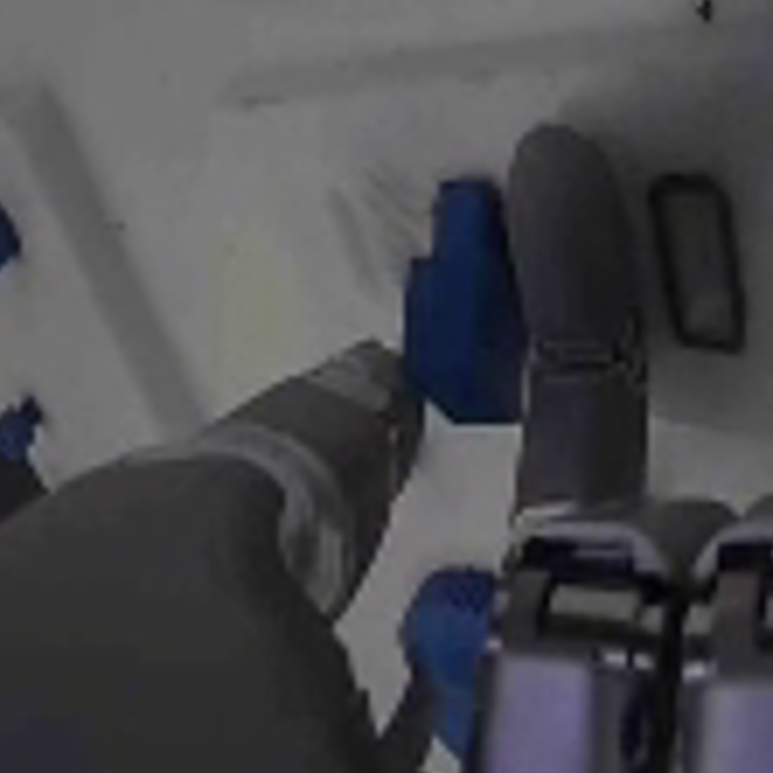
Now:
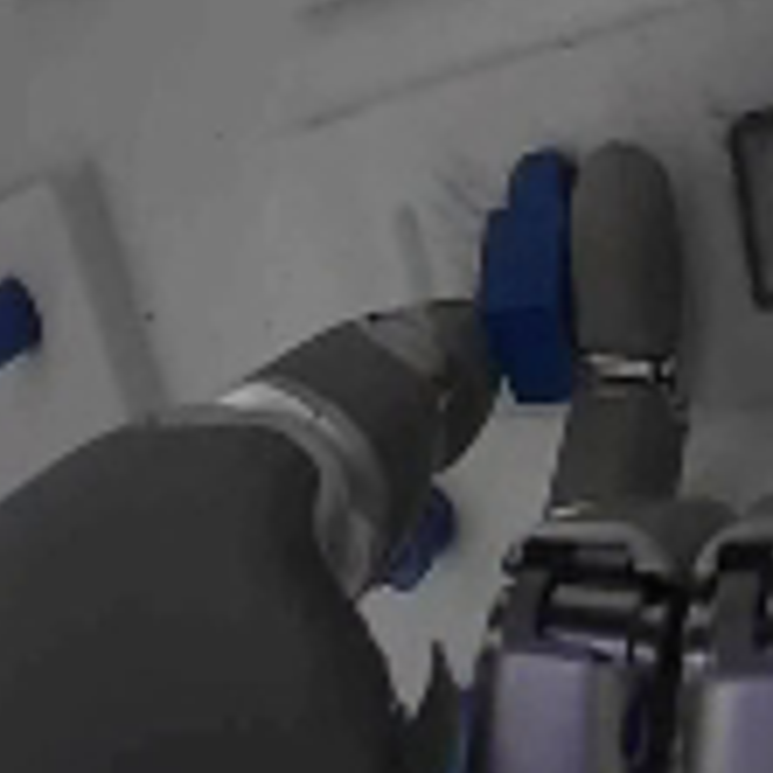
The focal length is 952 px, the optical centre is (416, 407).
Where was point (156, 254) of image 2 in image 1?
[118, 178]
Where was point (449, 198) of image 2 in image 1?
[381, 196]
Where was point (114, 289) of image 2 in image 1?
[84, 207]
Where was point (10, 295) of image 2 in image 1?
out of view
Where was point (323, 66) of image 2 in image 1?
[253, 35]
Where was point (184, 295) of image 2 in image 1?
[148, 217]
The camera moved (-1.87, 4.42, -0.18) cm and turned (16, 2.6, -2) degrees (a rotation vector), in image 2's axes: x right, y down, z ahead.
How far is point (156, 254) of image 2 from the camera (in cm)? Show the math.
Match in image 1: (118, 178)
Lens distortion: too large to triangulate
Depth by eye ≈ 22.1 cm
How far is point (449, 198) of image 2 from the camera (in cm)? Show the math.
Match in image 1: (381, 196)
Lens distortion: too large to triangulate
Depth by eye ≈ 16.1 cm
